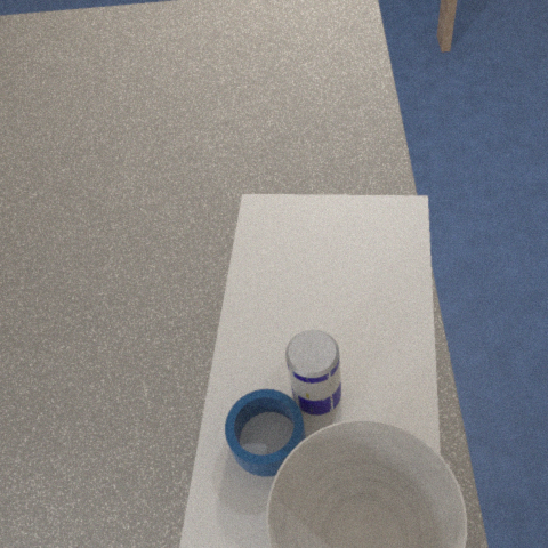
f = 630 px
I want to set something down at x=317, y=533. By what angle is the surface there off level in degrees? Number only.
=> 43
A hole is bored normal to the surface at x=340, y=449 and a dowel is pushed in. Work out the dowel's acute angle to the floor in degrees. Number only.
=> 25
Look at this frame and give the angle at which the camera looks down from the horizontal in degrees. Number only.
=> 54
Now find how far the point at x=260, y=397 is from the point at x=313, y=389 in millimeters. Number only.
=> 80
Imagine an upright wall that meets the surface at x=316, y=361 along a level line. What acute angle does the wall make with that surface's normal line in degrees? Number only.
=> 0
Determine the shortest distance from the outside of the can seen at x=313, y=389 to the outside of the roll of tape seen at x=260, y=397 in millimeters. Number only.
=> 8
